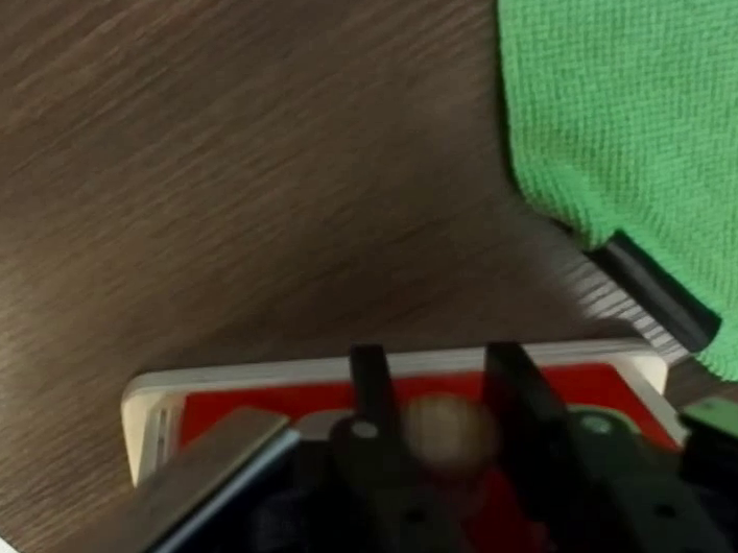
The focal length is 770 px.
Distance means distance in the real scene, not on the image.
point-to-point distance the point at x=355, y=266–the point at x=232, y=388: 1.8 in
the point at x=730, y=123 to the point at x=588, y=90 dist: 1.5 in
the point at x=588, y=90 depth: 7.3 in
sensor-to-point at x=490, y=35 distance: 7.2 in
